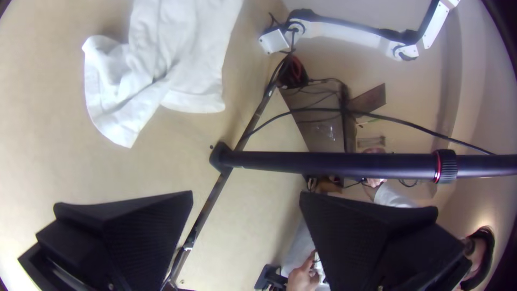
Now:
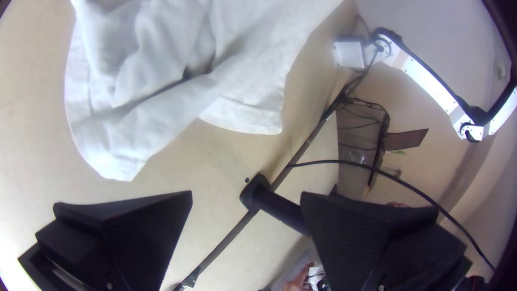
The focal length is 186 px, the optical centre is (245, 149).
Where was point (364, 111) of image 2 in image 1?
[319, 87]
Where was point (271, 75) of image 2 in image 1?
[208, 71]
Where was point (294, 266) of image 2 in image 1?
[295, 240]
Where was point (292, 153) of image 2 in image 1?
[245, 124]
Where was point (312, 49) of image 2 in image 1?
[238, 47]
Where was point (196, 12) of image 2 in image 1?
[151, 45]
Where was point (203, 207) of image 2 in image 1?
[182, 170]
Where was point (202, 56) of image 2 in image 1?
[161, 69]
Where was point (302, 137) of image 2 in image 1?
[250, 112]
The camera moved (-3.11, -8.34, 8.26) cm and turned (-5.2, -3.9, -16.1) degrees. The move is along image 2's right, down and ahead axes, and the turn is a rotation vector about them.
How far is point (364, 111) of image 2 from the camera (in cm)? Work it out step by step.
Same point in image 1: (319, 87)
Lens distortion: too large to triangulate
Estimated depth ≈ 68.9 cm
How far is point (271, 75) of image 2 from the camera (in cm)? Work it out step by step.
Same point in image 1: (208, 71)
Lens distortion: too large to triangulate
Estimated depth ≈ 20.8 cm
